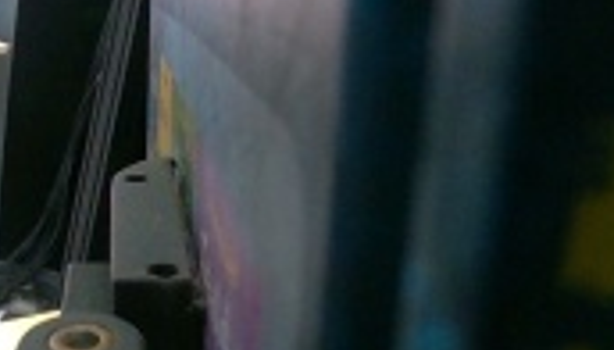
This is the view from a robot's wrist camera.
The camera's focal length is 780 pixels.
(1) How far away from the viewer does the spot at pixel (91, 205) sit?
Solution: roughly 1703 mm
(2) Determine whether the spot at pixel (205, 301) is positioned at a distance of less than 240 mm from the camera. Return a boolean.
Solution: true
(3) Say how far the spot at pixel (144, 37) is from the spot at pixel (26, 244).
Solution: roughly 659 mm
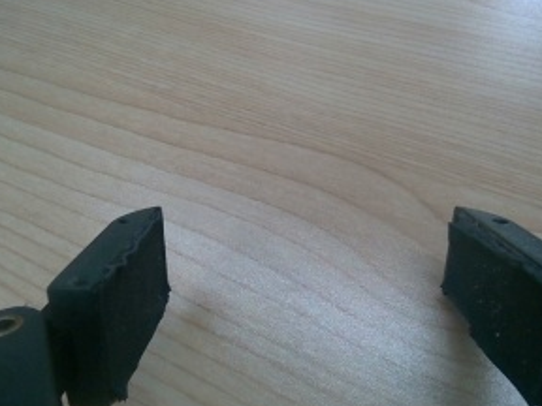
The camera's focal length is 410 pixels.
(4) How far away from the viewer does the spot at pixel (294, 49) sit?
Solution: roughly 165 mm
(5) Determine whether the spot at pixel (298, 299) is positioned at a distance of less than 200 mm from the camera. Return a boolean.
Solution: true
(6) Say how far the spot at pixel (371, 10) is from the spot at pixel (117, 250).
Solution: roughly 152 mm
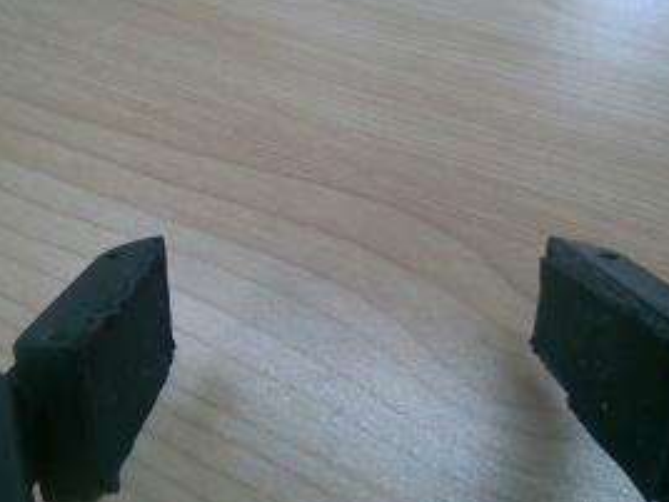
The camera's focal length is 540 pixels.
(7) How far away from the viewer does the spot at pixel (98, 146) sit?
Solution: roughly 152 mm
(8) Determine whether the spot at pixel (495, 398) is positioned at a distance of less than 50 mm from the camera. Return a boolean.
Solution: false
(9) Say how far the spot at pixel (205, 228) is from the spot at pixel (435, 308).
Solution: roughly 59 mm
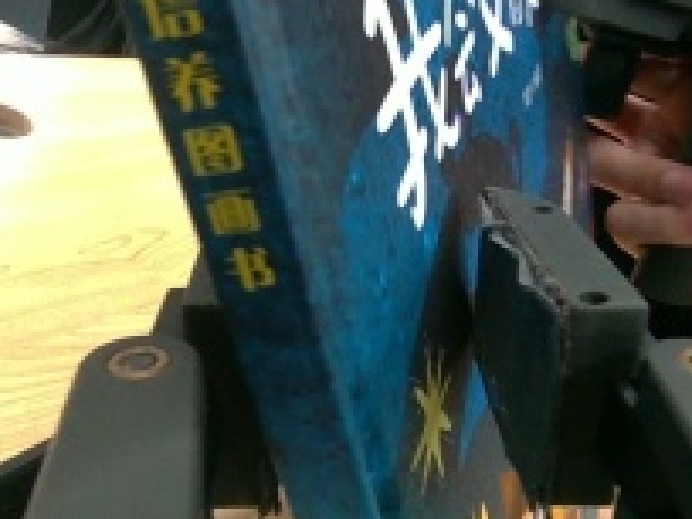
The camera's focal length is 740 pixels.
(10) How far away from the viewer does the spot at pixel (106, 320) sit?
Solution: roughly 334 mm
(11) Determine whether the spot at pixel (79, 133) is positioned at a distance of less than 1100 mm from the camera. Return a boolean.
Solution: true
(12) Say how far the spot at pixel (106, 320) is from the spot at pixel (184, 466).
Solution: roughly 289 mm
